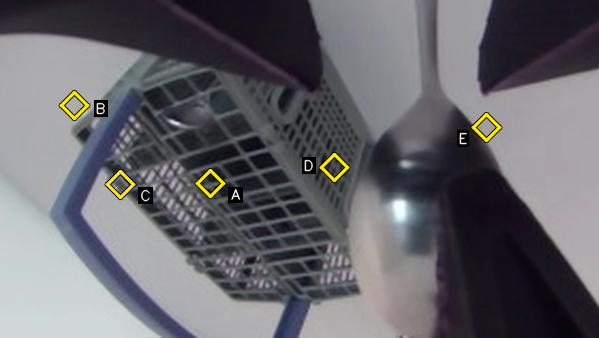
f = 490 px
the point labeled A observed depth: 319 millimetres.
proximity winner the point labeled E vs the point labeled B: The point labeled E.
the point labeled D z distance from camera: 343 millimetres.
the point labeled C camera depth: 351 millimetres.
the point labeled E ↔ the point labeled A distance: 218 millimetres.
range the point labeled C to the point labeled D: 161 millimetres.
